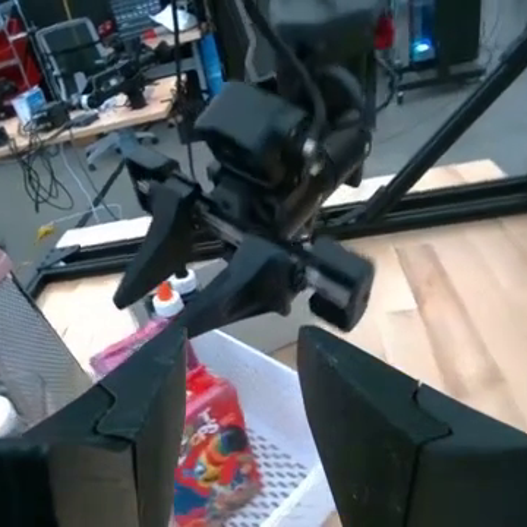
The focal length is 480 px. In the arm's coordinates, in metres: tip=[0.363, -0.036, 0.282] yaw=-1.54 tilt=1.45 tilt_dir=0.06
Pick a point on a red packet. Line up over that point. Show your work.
Red packet: pixel (218, 483)
Where the gripper would land: below the image
Offset right in the image ≈ -0.051 m
Offset up in the image ≈ 0.146 m
Image right, in the arm's axes = (cos(yaw), sin(yaw)) = (cos(-1.54), sin(-1.54)) = (0.031, -1.000)
Image up, in the arm's axes = (-sin(yaw), cos(yaw)) = (1.000, 0.031)
Move = offset right · image right + offset up · image up = -0.051 · (0.031, -1.000) + 0.146 · (1.000, 0.031) = (0.144, 0.056) m
New position = tip + move = (0.363, -0.036) + (0.144, 0.056) = (0.507, 0.020) m
Distance to move = √(0.144² + 0.056²) = 0.155 m
Already lined up (within 0.02 m)? 0.155 ≥ 0.02, so no
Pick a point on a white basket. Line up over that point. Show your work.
White basket: pixel (300, 496)
Where the gripper would land: below the image
Offset right in the image ≈ 0.006 m
Offset up in the image ≈ 0.104 m
Image right, in the arm's axes = (cos(yaw), sin(yaw)) = (cos(-1.54), sin(-1.54)) = (0.031, -1.000)
Image up, in the arm's axes = (-sin(yaw), cos(yaw)) = (1.000, 0.031)
Move = offset right · image right + offset up · image up = 0.006 · (0.031, -1.000) + 0.104 · (1.000, 0.031) = (0.104, -0.003) m
New position = tip + move = (0.363, -0.036) + (0.104, -0.003) = (0.467, -0.039) m
Distance to move = √(0.104² + (-0.003)²) = 0.104 m
Already lined up (within 0.02 m)? 0.104 ≥ 0.02, so no
